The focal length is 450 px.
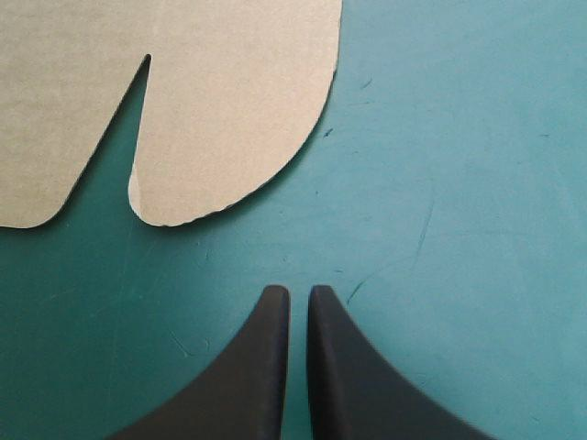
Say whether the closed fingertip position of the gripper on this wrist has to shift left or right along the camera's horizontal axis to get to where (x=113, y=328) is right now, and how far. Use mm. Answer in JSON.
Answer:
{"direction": "left", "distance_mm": 82}

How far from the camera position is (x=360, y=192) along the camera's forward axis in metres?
0.204

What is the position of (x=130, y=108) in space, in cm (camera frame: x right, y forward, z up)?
(-8.2, 23.1, 4.6)

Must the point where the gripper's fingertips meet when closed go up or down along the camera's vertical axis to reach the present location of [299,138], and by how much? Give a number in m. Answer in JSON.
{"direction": "up", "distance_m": 0.060}

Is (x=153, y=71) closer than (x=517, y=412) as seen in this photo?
No

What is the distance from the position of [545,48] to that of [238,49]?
0.473 feet

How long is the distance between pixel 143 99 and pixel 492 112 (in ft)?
0.551

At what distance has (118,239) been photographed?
0.215 m

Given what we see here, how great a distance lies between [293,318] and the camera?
19.5cm

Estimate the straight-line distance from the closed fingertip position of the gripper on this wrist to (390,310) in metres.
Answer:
0.079

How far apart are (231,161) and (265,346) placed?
0.137 meters

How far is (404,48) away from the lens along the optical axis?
219mm

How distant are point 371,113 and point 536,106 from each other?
0.072 metres

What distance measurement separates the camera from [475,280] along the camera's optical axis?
7.38 inches

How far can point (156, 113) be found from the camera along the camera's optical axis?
226 mm

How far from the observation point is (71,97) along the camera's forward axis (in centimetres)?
23.5

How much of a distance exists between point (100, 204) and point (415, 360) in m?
0.160

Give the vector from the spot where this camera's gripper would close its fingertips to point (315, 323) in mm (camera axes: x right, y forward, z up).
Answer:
(4, -24, 5)

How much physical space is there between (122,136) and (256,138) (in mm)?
69

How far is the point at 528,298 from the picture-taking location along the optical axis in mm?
183

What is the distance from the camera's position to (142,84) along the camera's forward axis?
23.3 cm

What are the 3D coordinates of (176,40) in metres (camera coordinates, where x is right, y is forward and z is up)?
(-0.060, 0.235, 0.081)

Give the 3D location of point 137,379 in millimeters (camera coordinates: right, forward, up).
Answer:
(-67, 198, -78)
